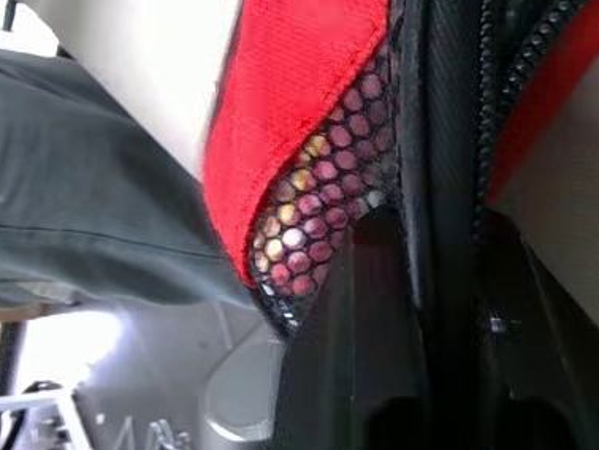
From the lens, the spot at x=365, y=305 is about 6.6cm away.
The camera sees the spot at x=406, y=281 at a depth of 6.9cm.
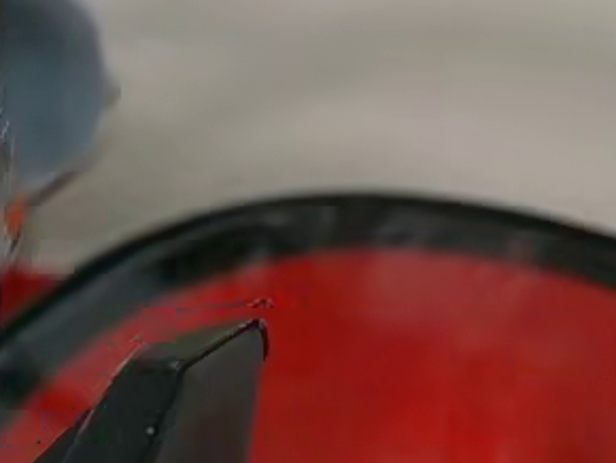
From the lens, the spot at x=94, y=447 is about 7.1cm away.
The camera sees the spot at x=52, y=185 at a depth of 29.0cm.
